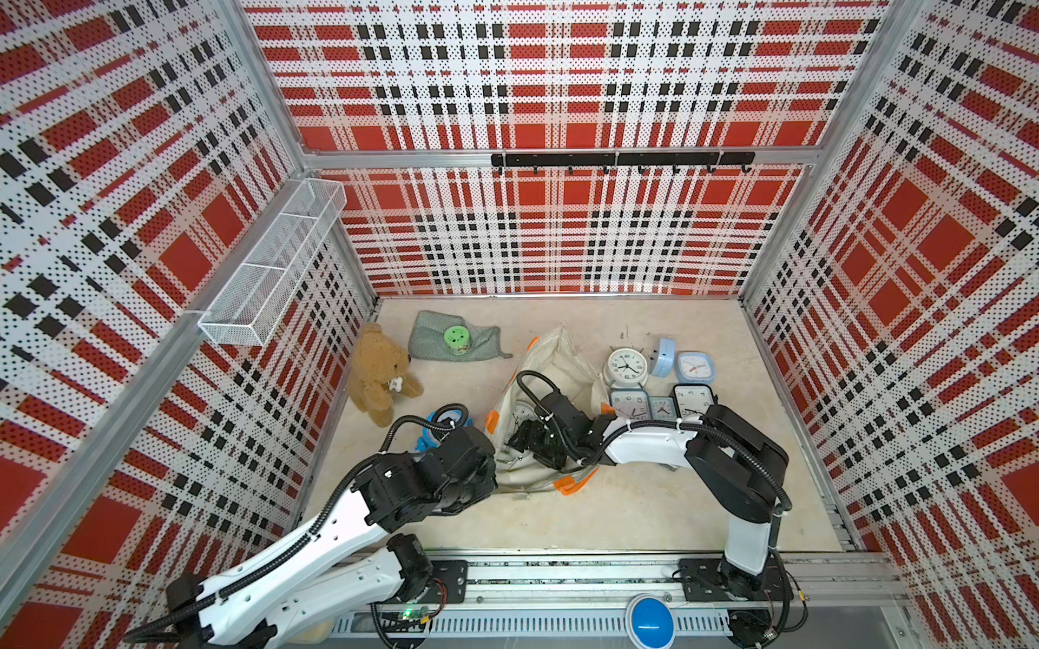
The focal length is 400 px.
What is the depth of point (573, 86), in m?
0.814
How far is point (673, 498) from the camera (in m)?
0.853
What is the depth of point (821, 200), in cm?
94.7
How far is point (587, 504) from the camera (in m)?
0.843
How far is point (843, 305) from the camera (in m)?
0.877
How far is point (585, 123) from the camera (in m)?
0.866
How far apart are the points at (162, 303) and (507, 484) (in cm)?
66.0
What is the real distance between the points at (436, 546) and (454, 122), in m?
0.892
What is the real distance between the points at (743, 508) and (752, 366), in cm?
66.9
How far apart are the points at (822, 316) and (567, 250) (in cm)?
66.6
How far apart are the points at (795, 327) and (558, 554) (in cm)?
82.1
